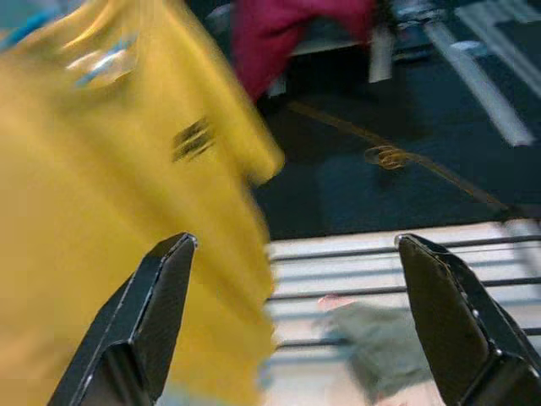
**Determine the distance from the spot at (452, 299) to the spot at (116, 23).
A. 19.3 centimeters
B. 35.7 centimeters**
B. 35.7 centimeters

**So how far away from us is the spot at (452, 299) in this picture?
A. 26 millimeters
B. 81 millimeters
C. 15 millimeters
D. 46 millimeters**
B. 81 millimeters

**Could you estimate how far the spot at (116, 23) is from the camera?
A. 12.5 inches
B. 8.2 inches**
A. 12.5 inches

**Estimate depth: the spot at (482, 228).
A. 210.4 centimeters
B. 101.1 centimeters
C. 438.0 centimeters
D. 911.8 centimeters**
B. 101.1 centimeters

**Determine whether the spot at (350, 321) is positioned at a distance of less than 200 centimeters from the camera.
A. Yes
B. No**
A. Yes

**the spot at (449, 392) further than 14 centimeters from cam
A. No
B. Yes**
A. No

